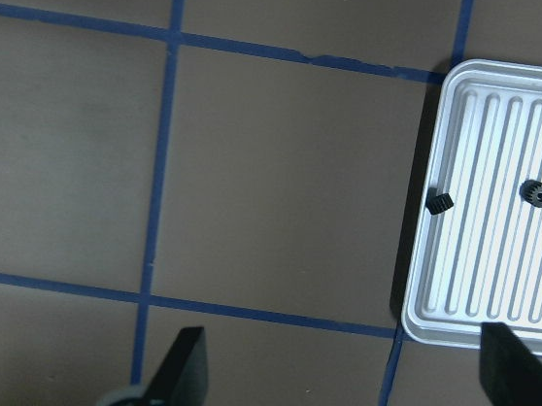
Question: left or right: which way must the bearing gear be moved to line up with the gripper?
1: left
2: right
Answer: 1

Question: Is the tray at <499, 260> to the left of the fingers?
1: No
2: Yes
Answer: 1

Question: On the screen, to get to the tray at <499, 260>, which vertical direction does the bearing gear need to take?
1: up
2: down
Answer: 2

